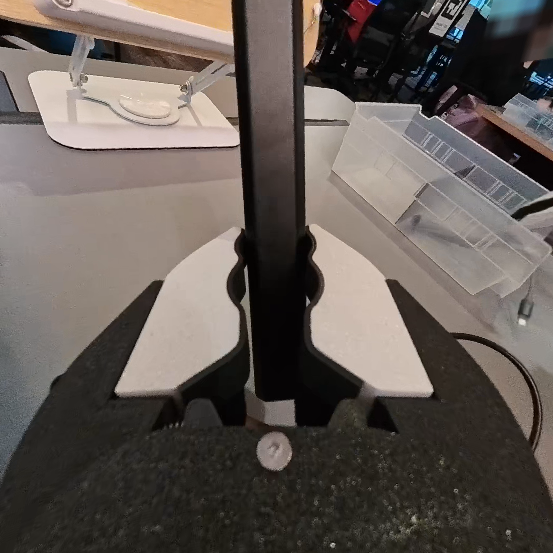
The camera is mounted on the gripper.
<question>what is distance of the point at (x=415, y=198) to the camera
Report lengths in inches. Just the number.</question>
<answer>14.2</answer>
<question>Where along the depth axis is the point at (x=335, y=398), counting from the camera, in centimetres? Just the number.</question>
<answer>7.3</answer>
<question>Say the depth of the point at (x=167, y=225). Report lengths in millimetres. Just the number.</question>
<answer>268</answer>
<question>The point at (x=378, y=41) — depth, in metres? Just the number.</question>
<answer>2.373</answer>
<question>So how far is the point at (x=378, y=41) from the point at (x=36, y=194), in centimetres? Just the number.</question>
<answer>315.8</answer>
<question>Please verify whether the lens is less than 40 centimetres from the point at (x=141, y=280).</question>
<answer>yes</answer>
